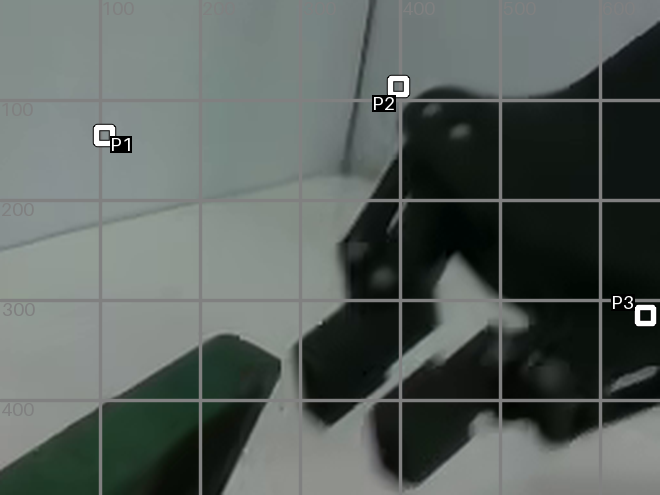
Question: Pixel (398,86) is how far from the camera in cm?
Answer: The distance between the lens and pixel (398,86) is 93.1 centimeters.

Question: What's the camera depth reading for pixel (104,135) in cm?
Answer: Along the camera's viewing axis, pixel (104,135) is 71.5 centimeters out.

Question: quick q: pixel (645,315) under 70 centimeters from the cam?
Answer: Yes.

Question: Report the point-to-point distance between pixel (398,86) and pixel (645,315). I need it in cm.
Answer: distance from pixel (398,86) to pixel (645,315) is roughly 63.0 centimeters

